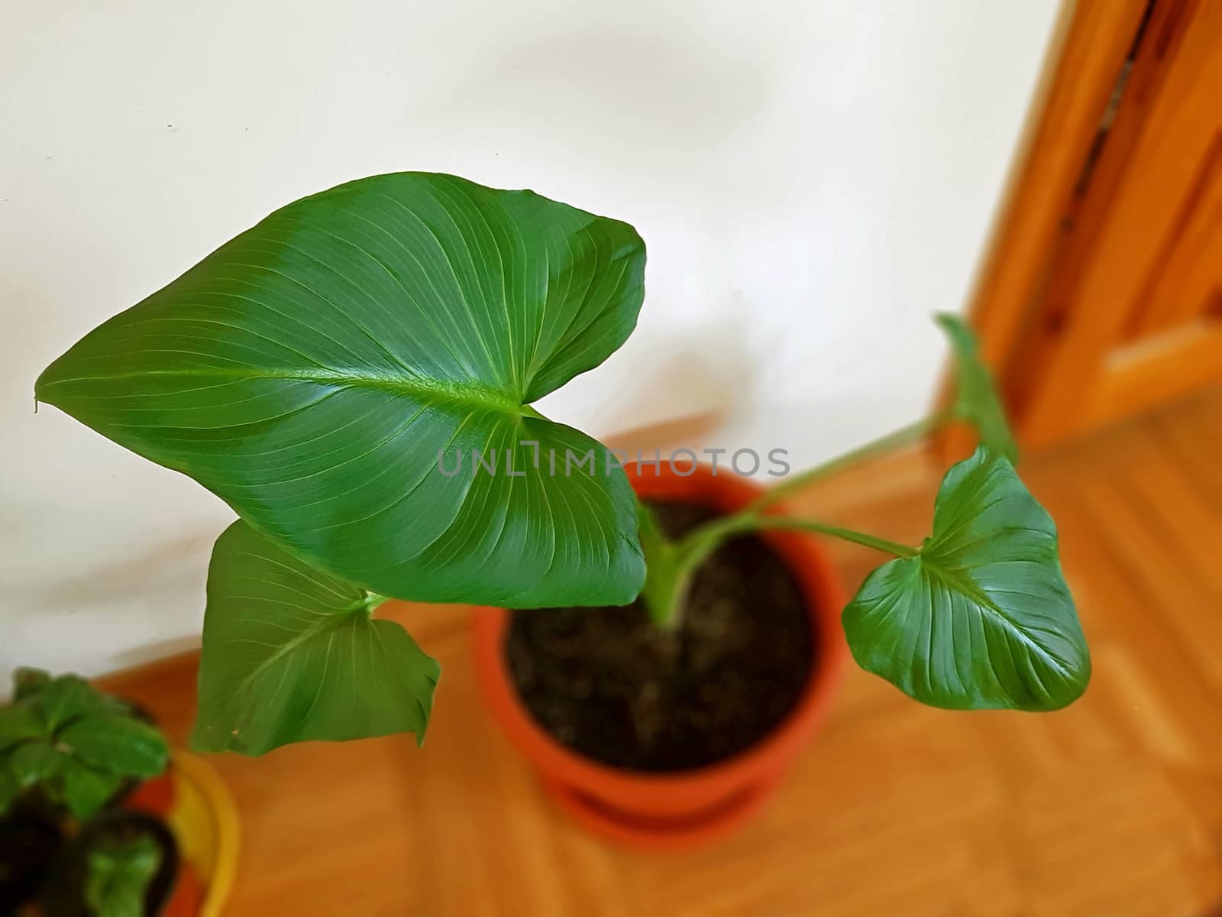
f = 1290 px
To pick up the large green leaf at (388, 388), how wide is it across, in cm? 18.1
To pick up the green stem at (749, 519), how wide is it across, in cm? 1.6
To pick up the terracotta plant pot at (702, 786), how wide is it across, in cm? 23.5
